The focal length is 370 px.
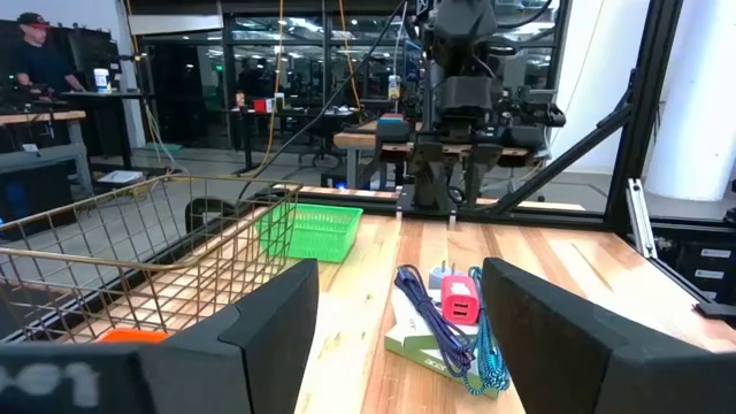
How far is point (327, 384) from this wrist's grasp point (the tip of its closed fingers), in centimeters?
26.5

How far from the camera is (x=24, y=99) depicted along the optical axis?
9.979ft

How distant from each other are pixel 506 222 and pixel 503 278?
699 mm

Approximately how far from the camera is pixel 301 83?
3.982 m

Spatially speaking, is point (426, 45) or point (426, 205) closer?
point (426, 45)

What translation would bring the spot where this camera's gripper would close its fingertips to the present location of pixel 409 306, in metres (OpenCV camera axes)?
(0.031, 0.082, 0.282)

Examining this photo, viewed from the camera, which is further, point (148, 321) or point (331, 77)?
point (331, 77)

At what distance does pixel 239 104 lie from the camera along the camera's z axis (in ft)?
13.174

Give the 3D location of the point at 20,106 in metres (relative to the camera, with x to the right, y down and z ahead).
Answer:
(-2.830, -0.842, 2.976)

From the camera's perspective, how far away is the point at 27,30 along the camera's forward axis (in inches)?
120.92

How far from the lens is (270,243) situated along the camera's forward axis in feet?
1.747

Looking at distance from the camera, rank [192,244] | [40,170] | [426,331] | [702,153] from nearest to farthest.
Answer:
[426,331] < [192,244] < [40,170] < [702,153]

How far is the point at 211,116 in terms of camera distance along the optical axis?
4.208 m

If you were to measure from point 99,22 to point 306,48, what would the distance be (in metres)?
2.142

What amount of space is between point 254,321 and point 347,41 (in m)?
4.017

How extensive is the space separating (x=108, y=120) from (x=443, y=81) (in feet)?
14.052

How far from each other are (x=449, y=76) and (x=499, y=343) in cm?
37.4

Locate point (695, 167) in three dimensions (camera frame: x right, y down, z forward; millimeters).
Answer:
(2948, -395, 3348)

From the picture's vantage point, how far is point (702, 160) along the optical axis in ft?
10.856

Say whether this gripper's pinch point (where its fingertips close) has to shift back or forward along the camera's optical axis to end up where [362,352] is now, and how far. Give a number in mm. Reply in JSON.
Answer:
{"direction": "forward", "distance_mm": 264}

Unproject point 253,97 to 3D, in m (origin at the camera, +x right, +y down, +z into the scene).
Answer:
(-1.294, -1.252, 4.093)

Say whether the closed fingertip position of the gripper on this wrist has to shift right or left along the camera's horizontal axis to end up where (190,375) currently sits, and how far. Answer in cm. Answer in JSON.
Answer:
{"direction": "left", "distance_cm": 3.2}

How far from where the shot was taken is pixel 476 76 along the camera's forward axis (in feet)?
1.238

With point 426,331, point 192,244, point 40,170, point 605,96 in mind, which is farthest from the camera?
point 605,96

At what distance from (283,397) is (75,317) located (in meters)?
0.451

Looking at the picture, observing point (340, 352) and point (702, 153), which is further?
point (702, 153)

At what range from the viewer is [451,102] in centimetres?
38.1
